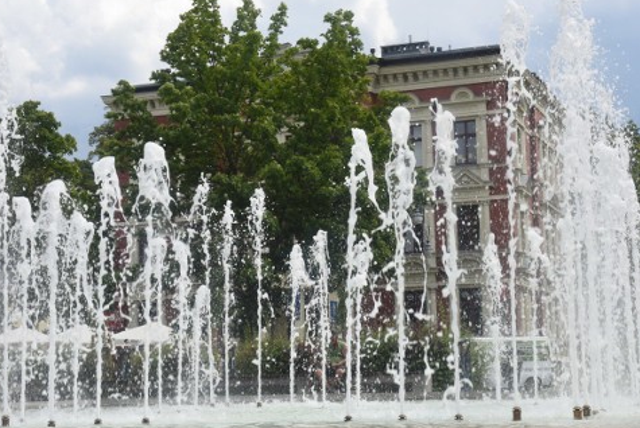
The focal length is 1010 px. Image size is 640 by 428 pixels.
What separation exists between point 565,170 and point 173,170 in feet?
62.5

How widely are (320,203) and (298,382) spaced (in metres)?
9.52

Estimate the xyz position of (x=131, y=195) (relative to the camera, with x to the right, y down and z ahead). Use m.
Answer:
(-6.63, -0.64, 35.80)

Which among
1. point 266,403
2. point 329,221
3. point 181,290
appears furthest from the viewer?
point 329,221

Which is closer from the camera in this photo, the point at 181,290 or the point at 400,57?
the point at 181,290

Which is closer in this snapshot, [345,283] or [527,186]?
[345,283]

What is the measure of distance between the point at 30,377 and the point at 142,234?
1395 cm

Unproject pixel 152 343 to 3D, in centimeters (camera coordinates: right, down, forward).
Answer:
(-485, 378, 2949)

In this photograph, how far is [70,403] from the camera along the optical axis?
23.7 m

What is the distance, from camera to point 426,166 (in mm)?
44189

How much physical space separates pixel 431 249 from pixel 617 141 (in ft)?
72.8

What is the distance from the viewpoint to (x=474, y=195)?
4339cm

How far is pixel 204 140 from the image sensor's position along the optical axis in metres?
33.8

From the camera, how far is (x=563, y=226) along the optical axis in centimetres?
1970

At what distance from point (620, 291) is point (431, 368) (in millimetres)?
4823

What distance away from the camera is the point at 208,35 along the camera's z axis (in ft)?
113

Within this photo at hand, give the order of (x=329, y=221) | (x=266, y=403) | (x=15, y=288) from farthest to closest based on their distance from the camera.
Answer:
(x=15, y=288), (x=329, y=221), (x=266, y=403)

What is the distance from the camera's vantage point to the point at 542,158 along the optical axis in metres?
46.5

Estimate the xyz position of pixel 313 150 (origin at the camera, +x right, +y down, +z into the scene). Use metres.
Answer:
(-0.22, -2.07, 32.74)

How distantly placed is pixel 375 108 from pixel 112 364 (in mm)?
12404

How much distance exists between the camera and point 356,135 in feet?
58.8

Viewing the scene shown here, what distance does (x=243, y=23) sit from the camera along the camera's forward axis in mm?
34689
